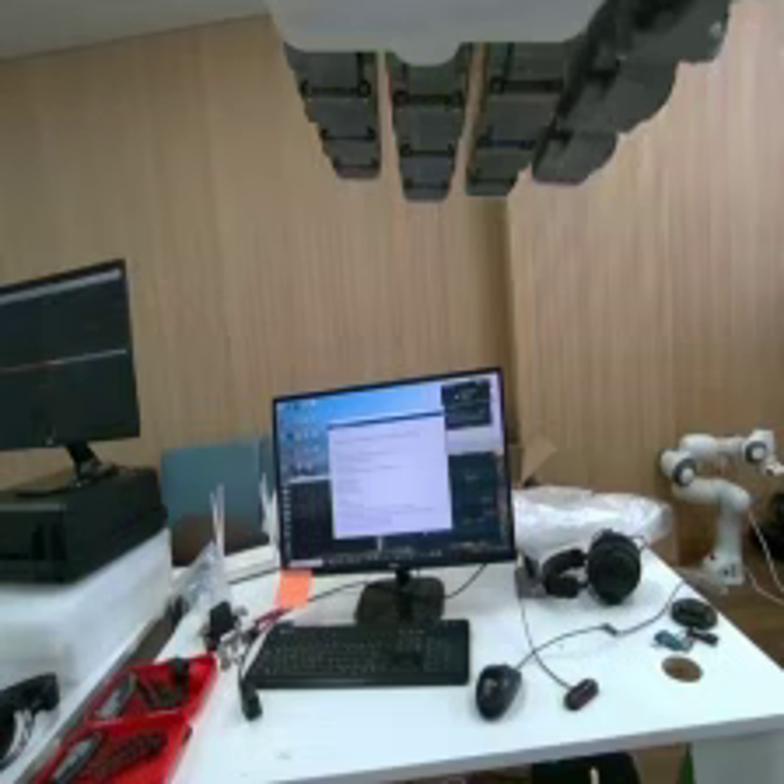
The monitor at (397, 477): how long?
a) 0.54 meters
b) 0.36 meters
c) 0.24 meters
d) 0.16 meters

a)

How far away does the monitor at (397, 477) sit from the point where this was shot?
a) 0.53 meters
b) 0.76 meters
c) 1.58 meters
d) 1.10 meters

d)

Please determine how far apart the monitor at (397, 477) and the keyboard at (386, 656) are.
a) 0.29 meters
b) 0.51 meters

a)

